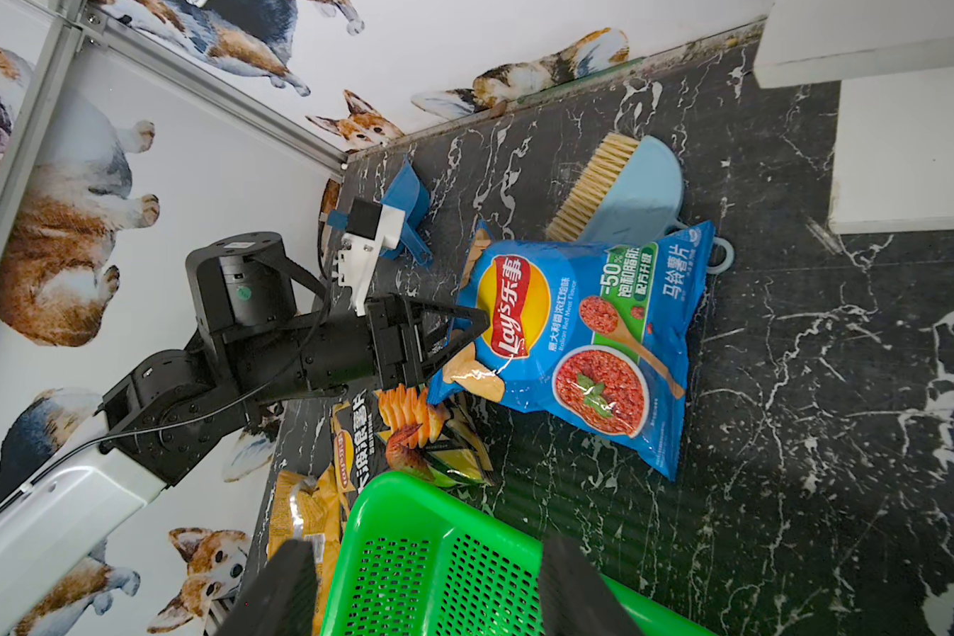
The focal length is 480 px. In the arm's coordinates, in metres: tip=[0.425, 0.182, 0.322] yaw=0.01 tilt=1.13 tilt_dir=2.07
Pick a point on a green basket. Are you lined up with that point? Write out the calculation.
Green basket: pixel (431, 616)
Spot straight below the gripper: (787, 552)
Error right in the picture ~ -0.305 m
Error up in the picture ~ -0.056 m
Picture right, in the arm's axes = (cos(yaw), sin(yaw)) = (cos(0.01), sin(0.01)) = (1.000, 0.010)
Picture up, in the arm's axes = (-sin(yaw), cos(yaw)) = (-0.010, 1.000)
Move = error right * picture right + error up * picture up = -0.305 * (1.000, 0.010) + (-0.056) * (-0.010, 1.000) = (-0.304, -0.059) m
New position = tip + move = (0.425, 0.182) + (-0.304, -0.059) = (0.121, 0.123) m
Distance to move = sqrt((-0.304)**2 + (-0.059)**2) = 0.310 m
Lined up (within 0.02 m)? 0.310 >= 0.02, so no
